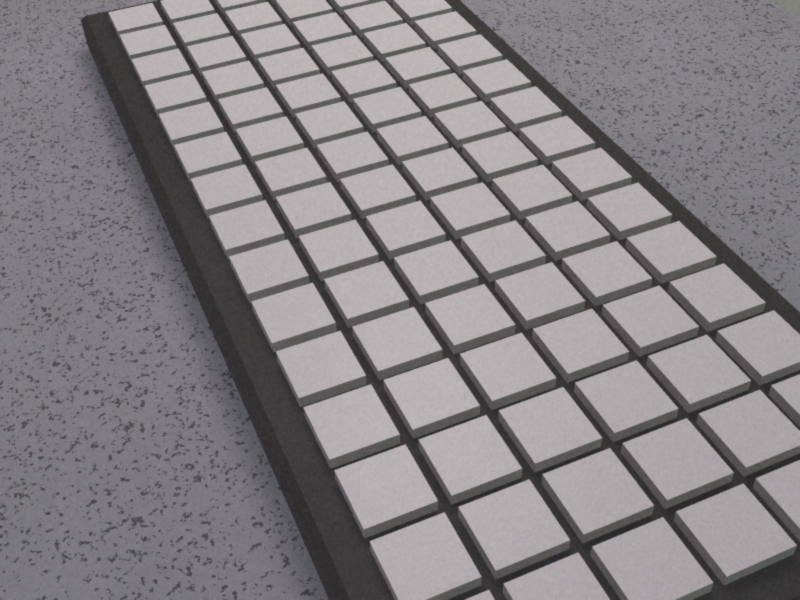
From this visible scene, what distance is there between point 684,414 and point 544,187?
0.08 metres

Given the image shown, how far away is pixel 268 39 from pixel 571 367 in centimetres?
17.8

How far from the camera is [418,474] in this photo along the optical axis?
207 mm

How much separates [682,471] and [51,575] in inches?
5.21

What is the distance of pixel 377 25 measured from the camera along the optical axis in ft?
1.15

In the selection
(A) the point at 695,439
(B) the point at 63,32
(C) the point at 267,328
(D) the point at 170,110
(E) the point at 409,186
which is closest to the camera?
(A) the point at 695,439

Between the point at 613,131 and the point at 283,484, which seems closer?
the point at 283,484

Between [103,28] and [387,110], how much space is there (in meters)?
0.12

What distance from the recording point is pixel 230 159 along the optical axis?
293 millimetres

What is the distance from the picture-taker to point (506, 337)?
0.24 meters

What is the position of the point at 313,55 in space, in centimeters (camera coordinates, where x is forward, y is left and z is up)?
(34.3, 2.9, 8.3)

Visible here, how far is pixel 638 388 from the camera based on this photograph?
0.730 ft

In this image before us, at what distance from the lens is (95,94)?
356 mm

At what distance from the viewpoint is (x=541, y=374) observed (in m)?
0.23

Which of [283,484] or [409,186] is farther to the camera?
[409,186]

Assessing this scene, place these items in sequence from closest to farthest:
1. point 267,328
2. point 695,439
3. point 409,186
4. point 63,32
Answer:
point 695,439 < point 267,328 < point 409,186 < point 63,32

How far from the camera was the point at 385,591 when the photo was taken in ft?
0.63

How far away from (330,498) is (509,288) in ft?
0.24

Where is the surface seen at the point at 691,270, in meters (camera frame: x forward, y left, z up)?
(0.254, -0.073, 0.007)

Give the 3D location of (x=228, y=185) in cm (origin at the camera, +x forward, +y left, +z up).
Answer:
(28.4, 4.8, 3.2)

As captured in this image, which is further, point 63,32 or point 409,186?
point 63,32

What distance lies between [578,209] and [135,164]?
143 mm

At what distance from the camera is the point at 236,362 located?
0.24 meters
